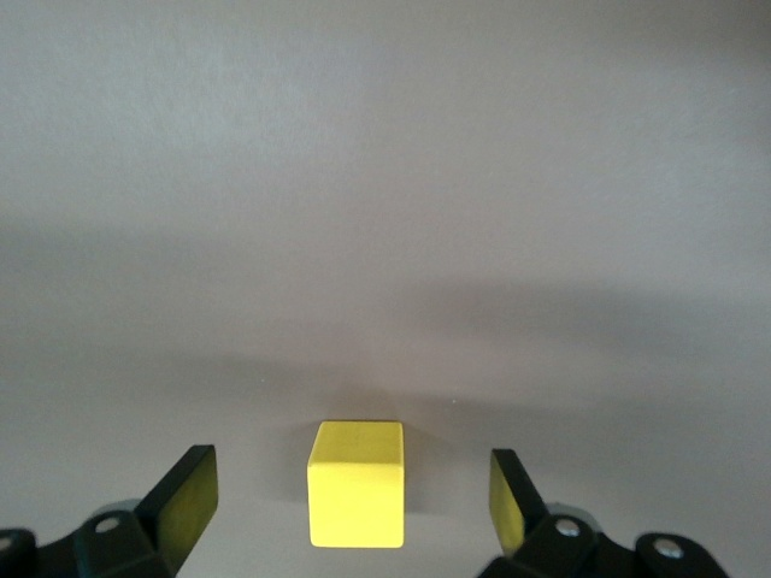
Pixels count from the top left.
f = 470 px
Looking at the small yellow block seen at 357,456, how wide is it in cm? Number only.
4.8
Let me know the depth of the small yellow block seen at 357,456. In cm, please. Number only.
24.4
